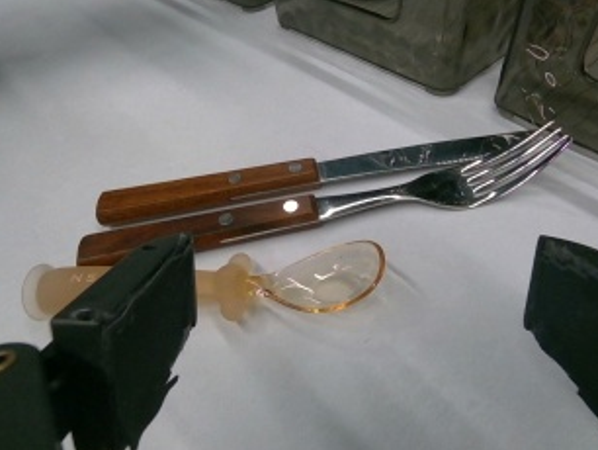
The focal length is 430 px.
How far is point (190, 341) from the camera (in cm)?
14.7
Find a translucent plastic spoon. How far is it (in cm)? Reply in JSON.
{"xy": [335, 276], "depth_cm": 15.6}
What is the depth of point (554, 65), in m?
0.176
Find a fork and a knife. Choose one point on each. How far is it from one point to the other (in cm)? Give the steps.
Fork: at (454, 188), depth ≈ 17.6 cm
Knife: at (184, 196), depth ≈ 18.1 cm
Offset in the image plane ≈ 11.3 cm
Depth offset = 18.1 − 17.6 = 0.5 cm
Total distance = √(offset in the image plane² + depth offset²) = √(11.3² + 0.5²) = 11.3 cm
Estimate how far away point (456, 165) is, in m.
0.188
